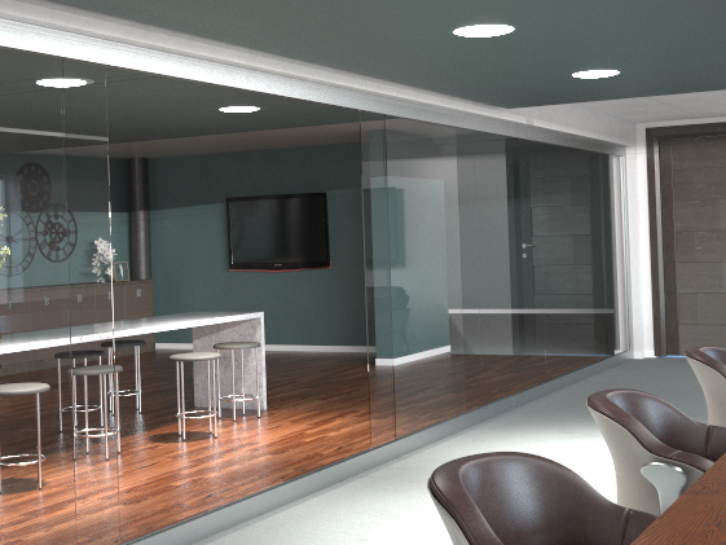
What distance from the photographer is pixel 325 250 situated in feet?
40.2

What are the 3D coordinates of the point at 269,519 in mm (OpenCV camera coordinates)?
(-403, 1066, 5020)

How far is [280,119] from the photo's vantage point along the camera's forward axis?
7.82 m

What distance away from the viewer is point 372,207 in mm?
6154

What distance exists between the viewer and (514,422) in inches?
289

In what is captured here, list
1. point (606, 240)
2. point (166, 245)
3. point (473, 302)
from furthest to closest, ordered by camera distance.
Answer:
point (166, 245) > point (606, 240) > point (473, 302)

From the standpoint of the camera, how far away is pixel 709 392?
4039 mm

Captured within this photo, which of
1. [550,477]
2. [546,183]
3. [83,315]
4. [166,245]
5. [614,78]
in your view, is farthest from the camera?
[166,245]

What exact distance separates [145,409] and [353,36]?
14.9 ft

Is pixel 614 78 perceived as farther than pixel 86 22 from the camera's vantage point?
Yes

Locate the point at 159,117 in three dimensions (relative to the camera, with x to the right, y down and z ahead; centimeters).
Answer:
(-132, -101, 741)

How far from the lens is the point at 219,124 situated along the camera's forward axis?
26.3ft

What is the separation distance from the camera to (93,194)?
420 cm

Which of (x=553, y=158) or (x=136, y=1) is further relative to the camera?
(x=553, y=158)

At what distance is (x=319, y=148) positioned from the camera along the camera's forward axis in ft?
40.5

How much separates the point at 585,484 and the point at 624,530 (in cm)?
11

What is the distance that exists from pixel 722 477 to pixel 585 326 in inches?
286

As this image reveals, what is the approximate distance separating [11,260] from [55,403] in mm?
533

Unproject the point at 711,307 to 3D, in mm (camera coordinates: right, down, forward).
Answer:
(3187, 317, 10532)

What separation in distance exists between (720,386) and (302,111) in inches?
159

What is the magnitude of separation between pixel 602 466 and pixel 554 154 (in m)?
3.53

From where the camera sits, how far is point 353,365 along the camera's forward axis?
10.9 m

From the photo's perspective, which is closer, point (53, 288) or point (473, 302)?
point (53, 288)
